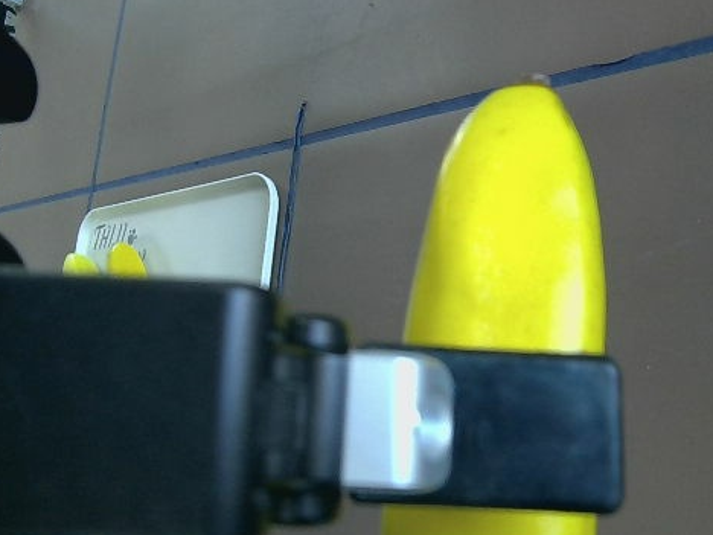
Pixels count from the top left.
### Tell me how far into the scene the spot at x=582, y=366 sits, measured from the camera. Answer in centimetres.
The depth is 9.1 cm.

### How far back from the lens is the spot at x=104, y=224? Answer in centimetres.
It's roughly 87.6 cm from the lens.

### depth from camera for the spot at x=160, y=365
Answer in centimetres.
8.3 cm.

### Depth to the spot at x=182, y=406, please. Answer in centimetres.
Looks like 8.1 cm.

